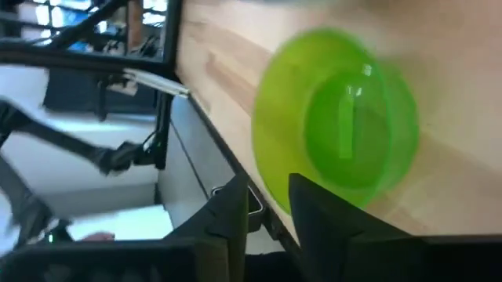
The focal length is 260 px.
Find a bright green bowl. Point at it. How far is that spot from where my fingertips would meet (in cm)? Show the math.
Where the fingertips would meet: at (274, 183), depth: about 10.9 cm
Bright green bowl: at (335, 124), depth: about 19.1 cm
Forward = object depth - fingertip depth = 19.1 - 10.9 = 8.2 cm
Right of the fingertips: about 5.4 cm
Down from the fingertips: about -3.0 cm
Straight-line distance = sqrt(forward^2 + right^2 + down^2) = sqrt(8.2^2 + 5.4^2 + (-3.0)^2) = 10.3 cm
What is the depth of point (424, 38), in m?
0.139
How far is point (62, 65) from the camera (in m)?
0.492
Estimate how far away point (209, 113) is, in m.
0.420
